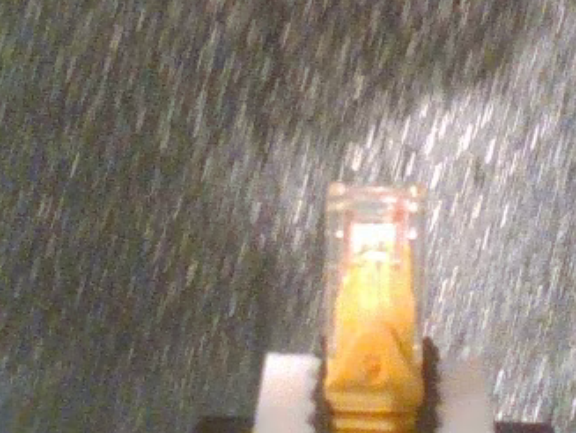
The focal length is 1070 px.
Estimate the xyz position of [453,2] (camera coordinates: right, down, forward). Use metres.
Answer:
(0.054, -0.070, 0.343)

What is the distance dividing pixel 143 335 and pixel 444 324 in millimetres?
104

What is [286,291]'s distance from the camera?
372mm

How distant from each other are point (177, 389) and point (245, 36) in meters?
0.126

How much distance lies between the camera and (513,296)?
367 millimetres

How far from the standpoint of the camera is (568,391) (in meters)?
0.372

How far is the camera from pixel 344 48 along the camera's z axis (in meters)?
0.350

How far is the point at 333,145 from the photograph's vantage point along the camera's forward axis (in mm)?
358

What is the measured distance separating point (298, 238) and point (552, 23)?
0.111 metres

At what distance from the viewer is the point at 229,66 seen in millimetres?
355

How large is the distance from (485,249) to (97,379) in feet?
0.465

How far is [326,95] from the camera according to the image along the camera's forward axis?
35.5 cm

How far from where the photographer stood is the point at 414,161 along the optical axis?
1.173ft

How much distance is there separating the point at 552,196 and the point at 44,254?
173 millimetres

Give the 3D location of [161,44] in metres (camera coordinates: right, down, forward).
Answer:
(-0.042, -0.056, 0.355)

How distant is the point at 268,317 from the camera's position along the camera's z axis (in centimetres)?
37.5

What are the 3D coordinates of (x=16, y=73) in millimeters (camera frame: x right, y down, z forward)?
(-89, -47, 361)

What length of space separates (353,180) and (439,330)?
61 millimetres
